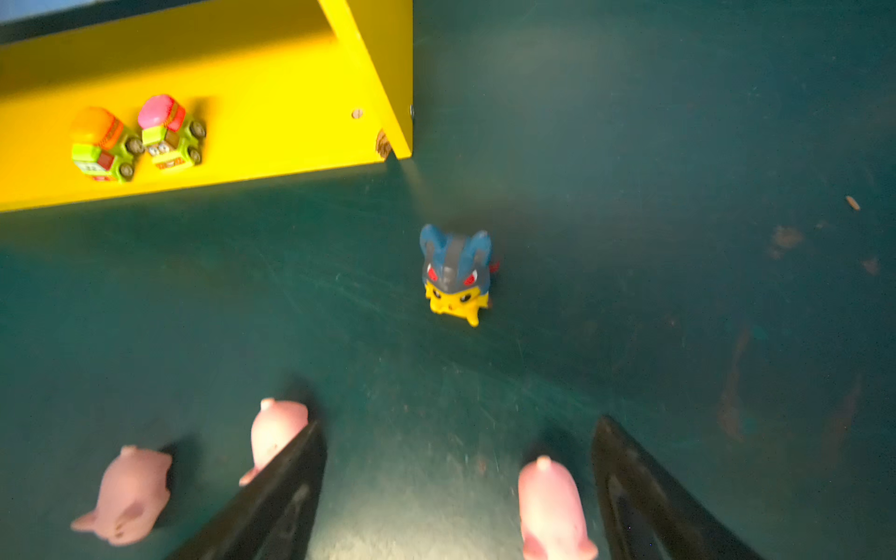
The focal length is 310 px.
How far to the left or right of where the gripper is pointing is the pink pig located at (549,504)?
0.047 meters to the right
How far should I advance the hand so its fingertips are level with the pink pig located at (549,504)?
0.024 meters
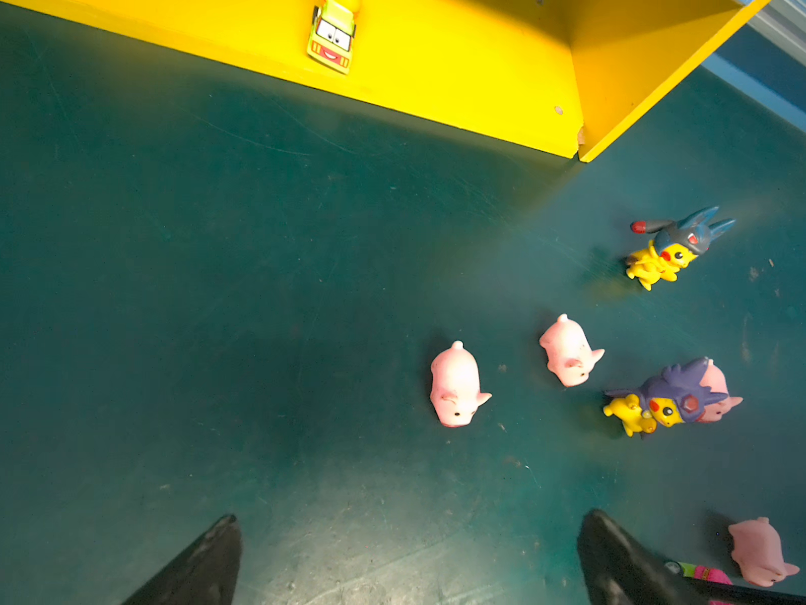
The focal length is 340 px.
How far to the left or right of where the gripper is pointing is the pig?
0.027 meters to the right
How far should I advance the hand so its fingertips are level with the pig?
0.106 meters
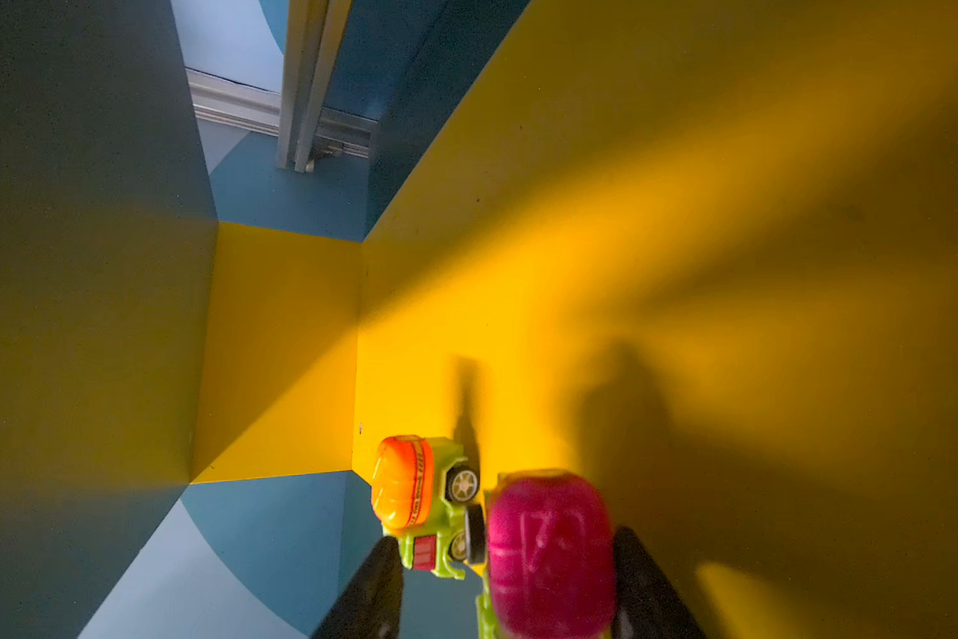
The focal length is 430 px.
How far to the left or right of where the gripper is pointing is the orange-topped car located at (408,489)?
0.030 meters to the left
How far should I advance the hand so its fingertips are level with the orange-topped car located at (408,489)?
0.050 meters
